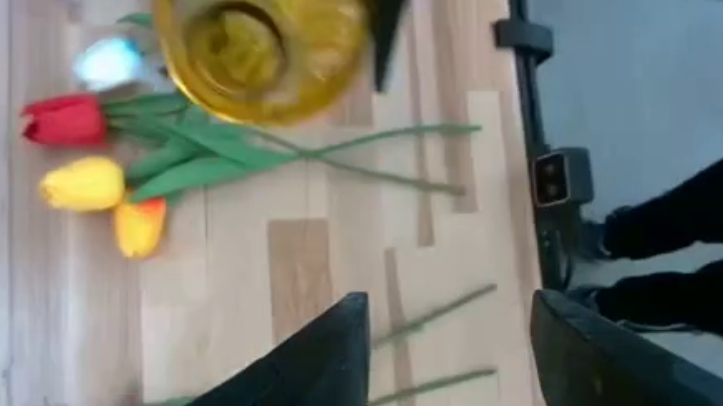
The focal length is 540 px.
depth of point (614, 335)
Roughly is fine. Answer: 8 cm
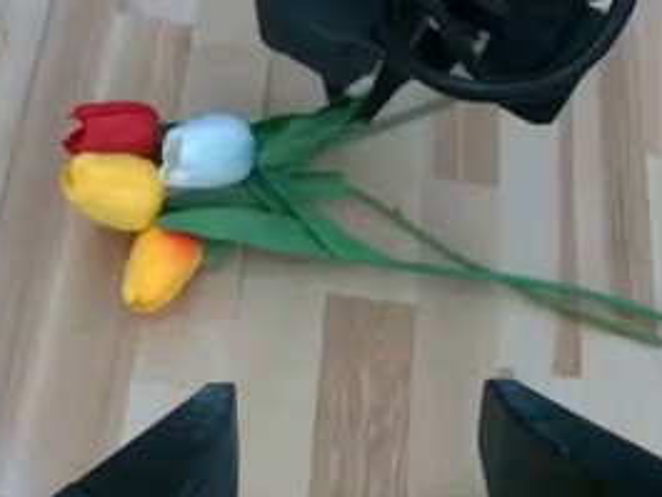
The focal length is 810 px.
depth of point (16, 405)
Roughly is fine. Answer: 36 cm
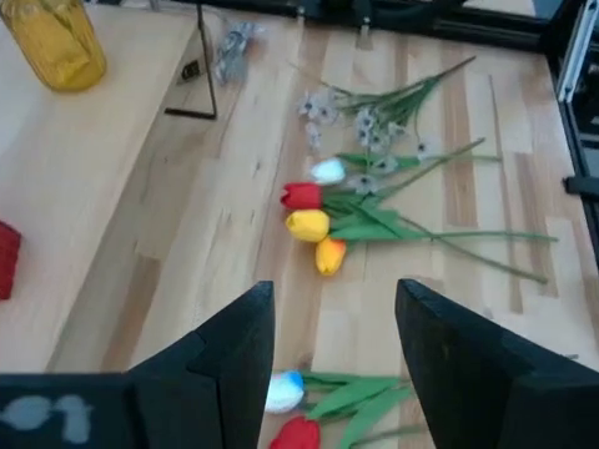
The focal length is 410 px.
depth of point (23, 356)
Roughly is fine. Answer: 25 cm
